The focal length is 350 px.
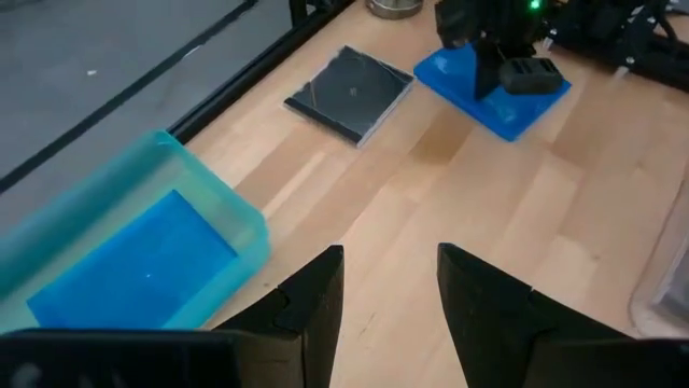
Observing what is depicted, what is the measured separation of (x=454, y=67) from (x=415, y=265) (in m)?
0.299

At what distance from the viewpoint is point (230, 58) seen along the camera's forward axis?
72.91 inches

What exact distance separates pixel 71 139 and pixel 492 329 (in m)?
2.021

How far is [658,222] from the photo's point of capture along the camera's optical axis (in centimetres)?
38.4

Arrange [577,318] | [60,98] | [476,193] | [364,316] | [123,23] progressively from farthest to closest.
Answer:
[123,23] → [60,98] → [476,193] → [364,316] → [577,318]

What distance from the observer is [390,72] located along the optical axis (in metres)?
0.501

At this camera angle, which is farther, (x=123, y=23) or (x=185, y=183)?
(x=123, y=23)

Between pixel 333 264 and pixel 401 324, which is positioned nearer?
pixel 333 264

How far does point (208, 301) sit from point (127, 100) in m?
1.786

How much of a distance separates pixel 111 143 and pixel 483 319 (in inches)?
74.78

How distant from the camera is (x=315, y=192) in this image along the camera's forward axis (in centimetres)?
41.2

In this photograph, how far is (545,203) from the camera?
0.399 m

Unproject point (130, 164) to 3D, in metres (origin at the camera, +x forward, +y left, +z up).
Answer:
(0.385, 0.242, 0.037)

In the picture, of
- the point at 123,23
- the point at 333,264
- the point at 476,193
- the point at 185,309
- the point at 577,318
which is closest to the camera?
the point at 577,318

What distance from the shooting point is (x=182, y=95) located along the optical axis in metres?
1.730

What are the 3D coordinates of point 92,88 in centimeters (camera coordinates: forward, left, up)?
(175.4, 130.0, 55.2)

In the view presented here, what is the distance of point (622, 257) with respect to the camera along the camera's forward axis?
36.5 centimetres

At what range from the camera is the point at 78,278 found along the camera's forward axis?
0.355 metres

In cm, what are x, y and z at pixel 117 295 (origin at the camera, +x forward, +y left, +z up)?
(34.6, 23.1, -9.9)

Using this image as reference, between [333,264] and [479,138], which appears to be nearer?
[333,264]

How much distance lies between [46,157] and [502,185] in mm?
1907

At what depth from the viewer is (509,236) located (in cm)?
38.0

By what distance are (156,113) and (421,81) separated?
1.580 m
